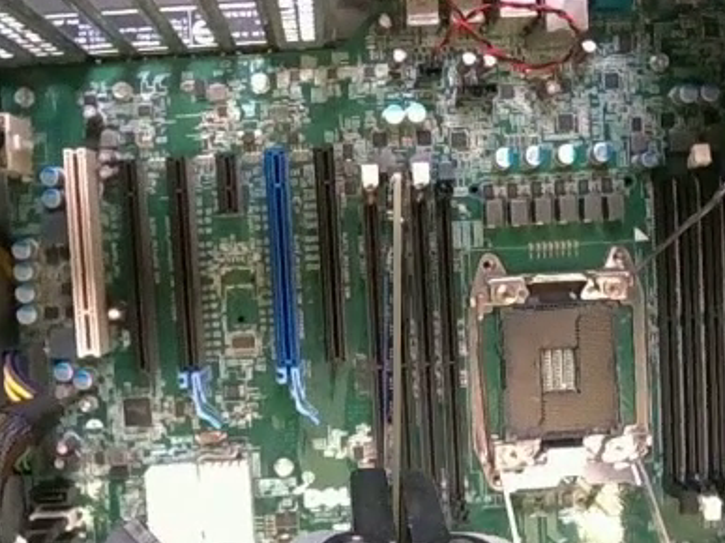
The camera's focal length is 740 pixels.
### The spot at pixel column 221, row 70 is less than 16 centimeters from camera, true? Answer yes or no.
no

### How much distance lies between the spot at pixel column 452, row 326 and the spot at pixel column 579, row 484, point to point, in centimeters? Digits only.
9.0

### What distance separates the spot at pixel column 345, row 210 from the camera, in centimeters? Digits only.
31.2

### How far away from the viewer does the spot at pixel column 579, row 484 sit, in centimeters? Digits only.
32.2

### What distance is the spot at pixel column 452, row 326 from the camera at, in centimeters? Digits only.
31.4

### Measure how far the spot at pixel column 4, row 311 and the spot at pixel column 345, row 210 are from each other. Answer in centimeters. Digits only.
15.1

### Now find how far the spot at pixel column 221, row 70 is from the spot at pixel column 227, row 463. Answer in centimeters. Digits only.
16.6

